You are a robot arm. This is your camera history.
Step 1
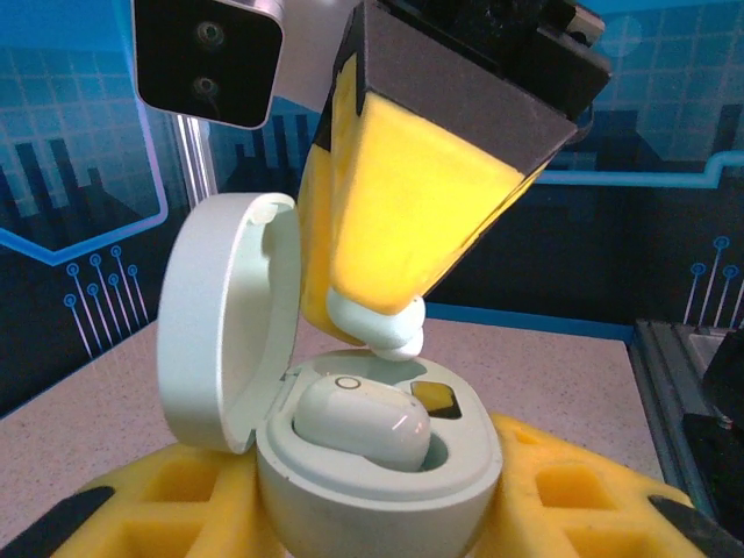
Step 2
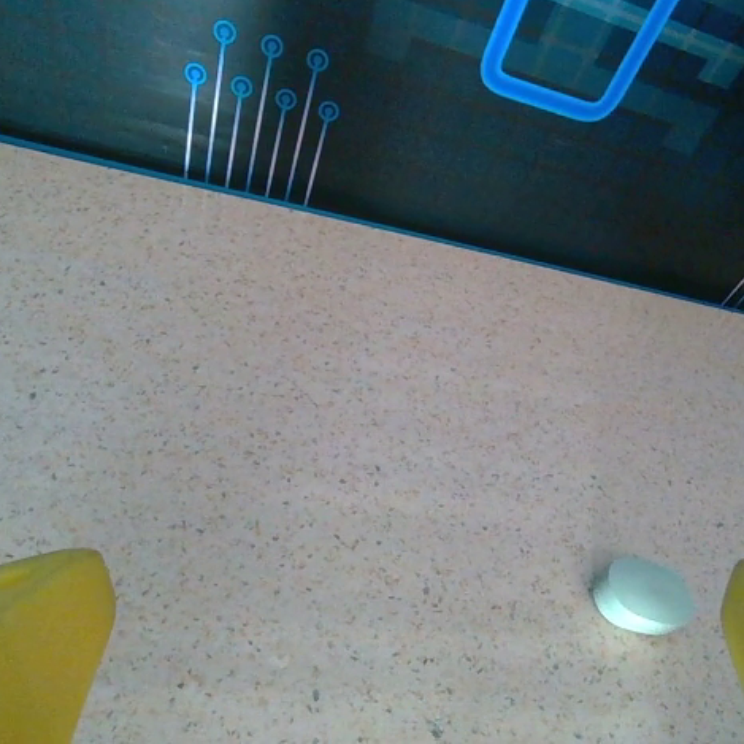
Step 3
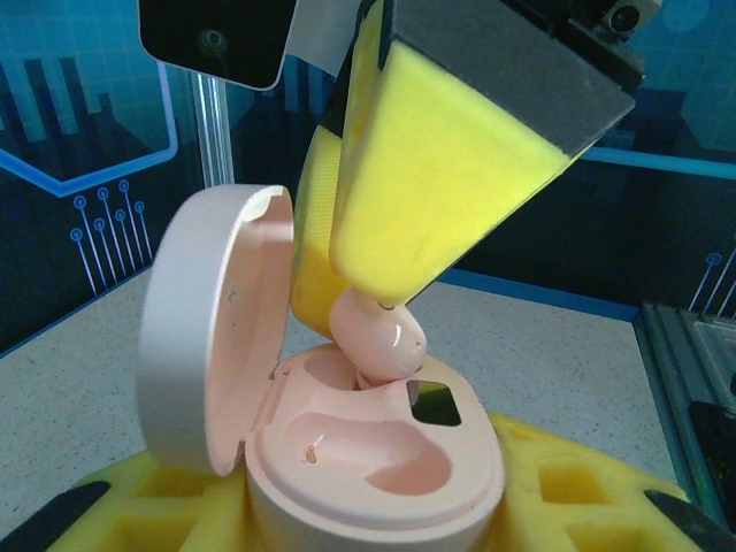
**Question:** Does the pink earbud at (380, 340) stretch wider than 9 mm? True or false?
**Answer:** true

